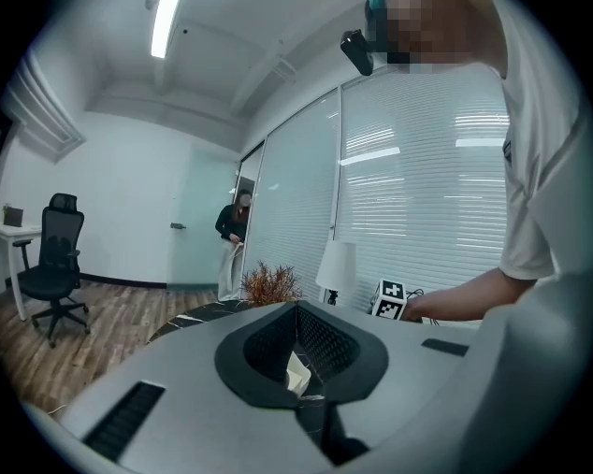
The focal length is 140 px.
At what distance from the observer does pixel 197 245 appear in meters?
1.972

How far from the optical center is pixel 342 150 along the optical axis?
2.539 feet

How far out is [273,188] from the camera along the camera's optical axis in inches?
50.90

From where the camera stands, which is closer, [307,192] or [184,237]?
[307,192]

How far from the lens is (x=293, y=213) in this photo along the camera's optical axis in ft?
3.414

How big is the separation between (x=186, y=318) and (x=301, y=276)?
66.8 cm

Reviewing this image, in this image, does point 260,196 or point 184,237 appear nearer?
point 260,196

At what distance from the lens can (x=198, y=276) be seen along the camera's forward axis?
1996 mm

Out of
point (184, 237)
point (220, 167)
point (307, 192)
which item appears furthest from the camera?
point (220, 167)

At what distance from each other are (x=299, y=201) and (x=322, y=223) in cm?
28.0

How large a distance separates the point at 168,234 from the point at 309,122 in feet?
7.597

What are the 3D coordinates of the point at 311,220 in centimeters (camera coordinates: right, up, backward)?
(9.9, 10.9, -89.7)

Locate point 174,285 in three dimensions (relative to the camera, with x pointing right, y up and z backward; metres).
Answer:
(-1.894, -0.766, -1.734)

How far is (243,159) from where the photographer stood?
2.257 m

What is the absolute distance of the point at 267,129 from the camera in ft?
5.392

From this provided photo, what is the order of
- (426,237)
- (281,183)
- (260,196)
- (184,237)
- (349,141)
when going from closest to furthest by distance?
(426,237), (349,141), (281,183), (260,196), (184,237)

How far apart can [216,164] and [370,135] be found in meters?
2.365

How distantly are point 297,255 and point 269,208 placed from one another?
0.573m

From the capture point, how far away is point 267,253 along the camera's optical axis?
4.046 feet

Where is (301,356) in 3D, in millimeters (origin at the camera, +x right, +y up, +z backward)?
(16, -382, -373)

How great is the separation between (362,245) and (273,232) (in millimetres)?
757

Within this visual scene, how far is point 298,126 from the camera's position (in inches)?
45.12
